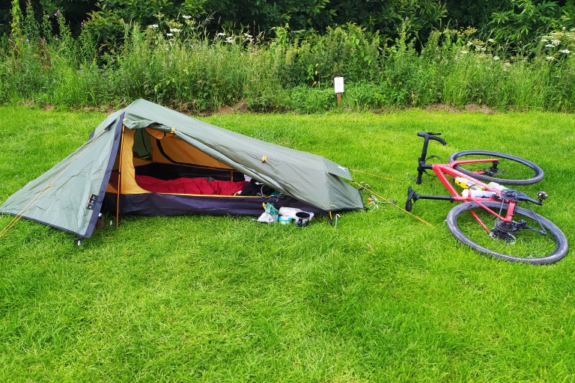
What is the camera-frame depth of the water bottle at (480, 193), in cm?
341.8
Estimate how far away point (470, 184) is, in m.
3.688
